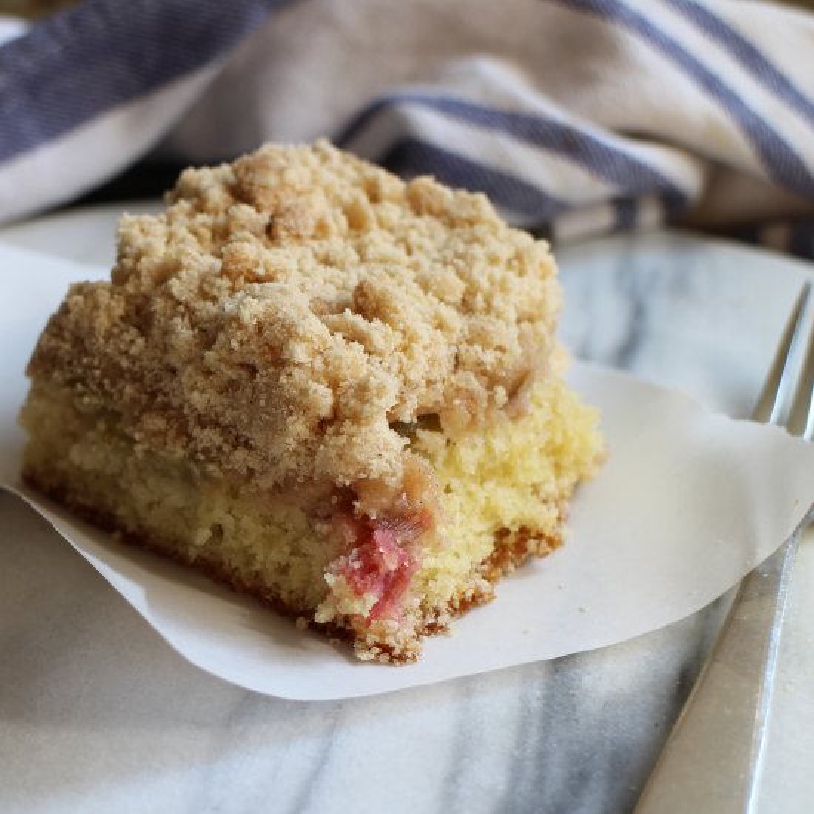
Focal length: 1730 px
how far away is the slice of crumb cake located at (318,395) from the camera in this shot
A) 4.6in
B) 1.0in
C) 9.5in
D) 2.2in
C)

Estimate the camera's range to the spot at (656,351).
A) 21.6in
B) 13.5in
B)

Work out how far the spot at (617,555) is from the camera's viewpoint.
A) 5.2in
B) 7.5in
C) 10.7in
C)

